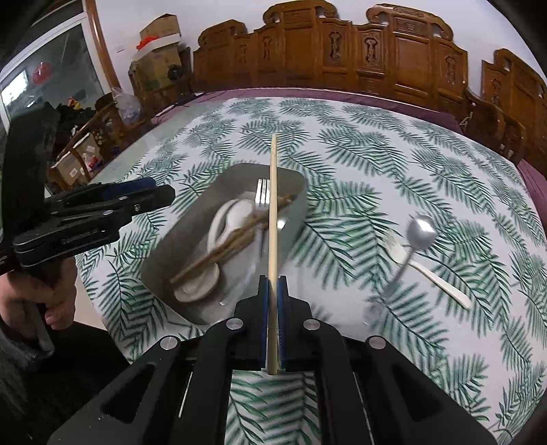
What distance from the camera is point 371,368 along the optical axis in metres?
0.06

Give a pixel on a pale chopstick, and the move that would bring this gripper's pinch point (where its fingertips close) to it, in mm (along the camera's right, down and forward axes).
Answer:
(272, 205), offset (-1, -55, 28)

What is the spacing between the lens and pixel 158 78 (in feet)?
4.13

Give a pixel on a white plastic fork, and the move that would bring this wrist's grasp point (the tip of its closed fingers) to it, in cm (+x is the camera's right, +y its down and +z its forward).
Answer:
(435, 279), offset (18.7, 1.9, 5.6)

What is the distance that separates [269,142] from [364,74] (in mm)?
992

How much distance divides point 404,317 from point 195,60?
2.19m

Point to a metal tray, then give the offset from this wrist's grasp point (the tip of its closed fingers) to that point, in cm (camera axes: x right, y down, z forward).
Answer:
(177, 246), offset (-11.7, -1.7, 11.1)

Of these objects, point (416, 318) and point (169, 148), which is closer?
point (416, 318)

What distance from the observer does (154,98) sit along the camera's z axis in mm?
1320

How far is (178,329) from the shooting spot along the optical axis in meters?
0.20

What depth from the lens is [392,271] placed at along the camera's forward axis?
0.678 feet

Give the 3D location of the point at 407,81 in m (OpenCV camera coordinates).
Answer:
(0.745, -0.821, 0.756)

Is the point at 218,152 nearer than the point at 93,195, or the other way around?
the point at 93,195

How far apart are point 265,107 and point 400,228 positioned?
0.56 metres

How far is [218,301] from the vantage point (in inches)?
8.62

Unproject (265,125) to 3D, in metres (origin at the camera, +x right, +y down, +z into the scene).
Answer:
(-0.018, -0.273, 0.496)

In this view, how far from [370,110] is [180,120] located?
0.69 metres

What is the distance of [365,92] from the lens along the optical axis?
934mm

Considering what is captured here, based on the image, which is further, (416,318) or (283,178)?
(283,178)

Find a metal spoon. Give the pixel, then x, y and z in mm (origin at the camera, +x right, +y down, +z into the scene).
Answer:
[418,232], at (179, 2, 212)

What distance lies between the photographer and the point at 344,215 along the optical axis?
0.27 m
